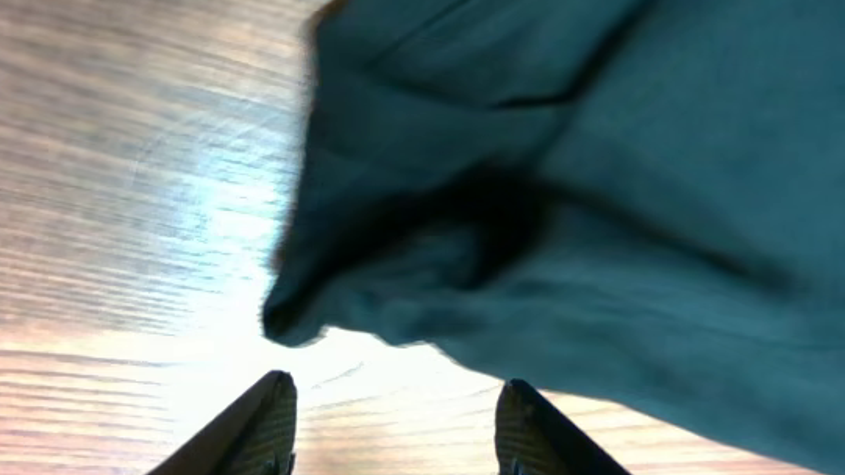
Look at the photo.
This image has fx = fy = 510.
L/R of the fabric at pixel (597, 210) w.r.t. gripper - Right.
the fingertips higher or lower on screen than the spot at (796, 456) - Higher.
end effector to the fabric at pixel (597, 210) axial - 7.5 cm.
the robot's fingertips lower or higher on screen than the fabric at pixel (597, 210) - Lower.
